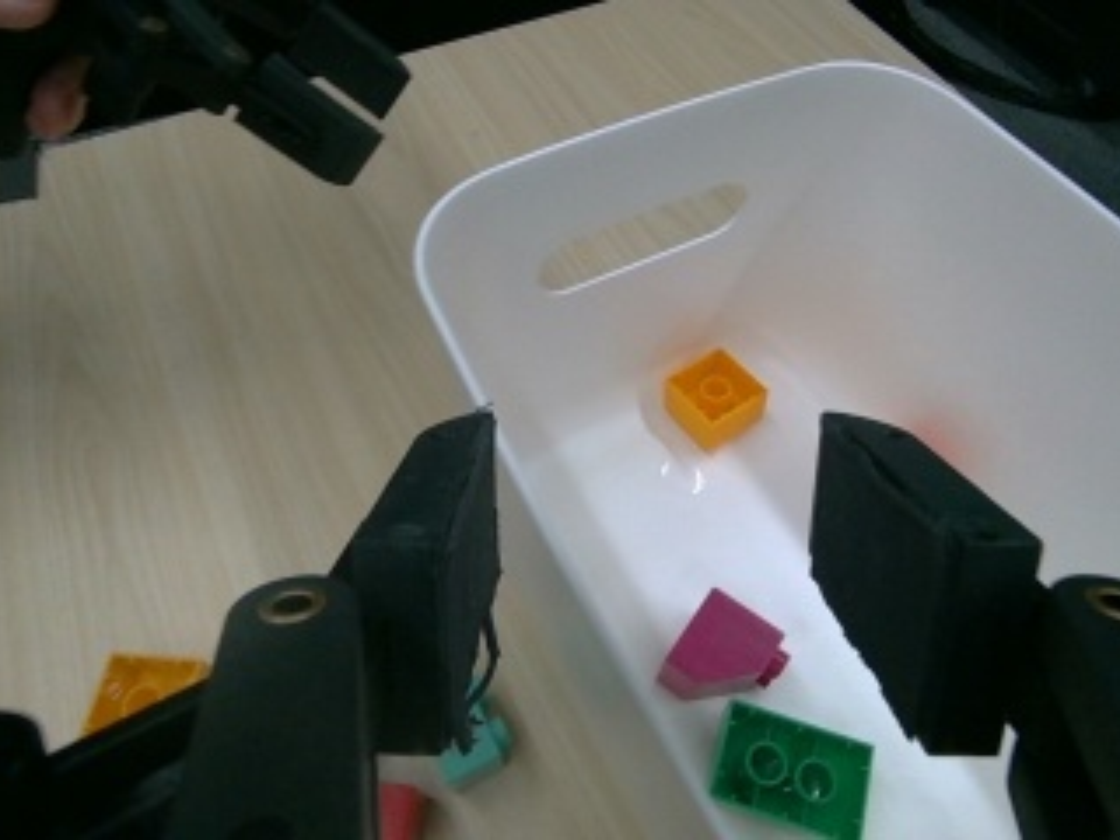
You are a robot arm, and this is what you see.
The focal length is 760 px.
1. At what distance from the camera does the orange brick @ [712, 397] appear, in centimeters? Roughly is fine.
It's 33 centimeters away.
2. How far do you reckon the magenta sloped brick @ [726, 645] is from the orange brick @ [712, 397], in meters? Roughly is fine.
Roughly 0.11 meters in a straight line.
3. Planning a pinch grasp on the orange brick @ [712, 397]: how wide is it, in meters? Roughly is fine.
About 0.04 meters.
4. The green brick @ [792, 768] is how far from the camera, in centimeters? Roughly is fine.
24 centimeters, roughly.
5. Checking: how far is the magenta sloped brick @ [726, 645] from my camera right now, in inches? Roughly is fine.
Its depth is about 10 inches.
